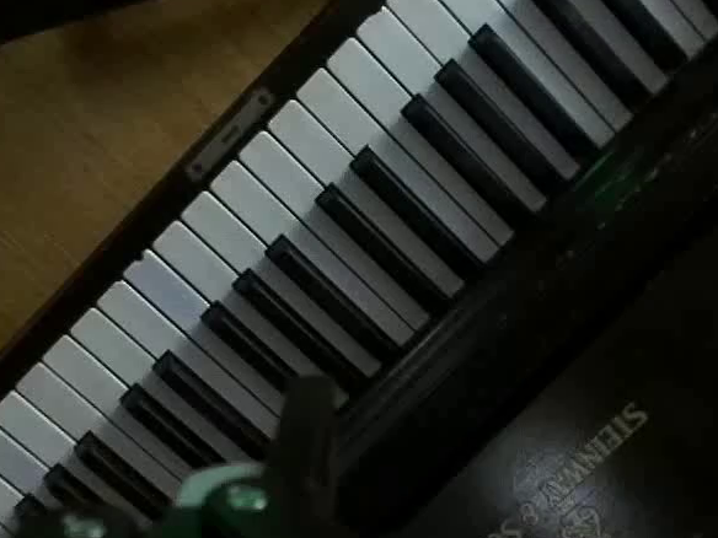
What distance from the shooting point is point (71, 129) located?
128.5cm

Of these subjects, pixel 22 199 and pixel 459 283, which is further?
pixel 22 199

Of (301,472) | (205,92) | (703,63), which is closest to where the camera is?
(301,472)

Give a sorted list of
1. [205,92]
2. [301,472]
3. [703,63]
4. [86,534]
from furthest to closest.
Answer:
[205,92] > [703,63] > [301,472] > [86,534]

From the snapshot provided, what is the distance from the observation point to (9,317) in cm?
131.9

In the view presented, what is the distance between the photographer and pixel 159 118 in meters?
1.279

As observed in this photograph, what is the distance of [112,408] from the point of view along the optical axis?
0.537 m

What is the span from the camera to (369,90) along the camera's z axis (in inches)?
20.17

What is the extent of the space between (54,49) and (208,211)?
2.828ft

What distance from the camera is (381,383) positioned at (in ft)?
1.738

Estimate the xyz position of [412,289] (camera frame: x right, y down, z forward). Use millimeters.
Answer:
(32, 12, 530)

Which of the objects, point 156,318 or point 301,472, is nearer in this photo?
point 301,472

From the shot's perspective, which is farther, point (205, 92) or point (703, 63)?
point (205, 92)

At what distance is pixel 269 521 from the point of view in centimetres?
11.2

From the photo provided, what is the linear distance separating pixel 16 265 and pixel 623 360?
3.362 feet

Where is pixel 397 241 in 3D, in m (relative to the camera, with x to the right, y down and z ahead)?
(0.023, -0.016, 0.524)

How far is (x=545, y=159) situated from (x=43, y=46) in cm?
95.3

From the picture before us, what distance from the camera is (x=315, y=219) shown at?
0.522 m

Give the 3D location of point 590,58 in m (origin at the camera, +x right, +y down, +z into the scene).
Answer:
(0.132, -0.119, 0.513)

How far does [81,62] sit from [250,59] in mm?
230

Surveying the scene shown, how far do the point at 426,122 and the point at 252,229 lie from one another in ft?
0.381

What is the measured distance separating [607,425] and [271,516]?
1.415 feet

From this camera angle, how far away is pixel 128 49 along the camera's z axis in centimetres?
127.0
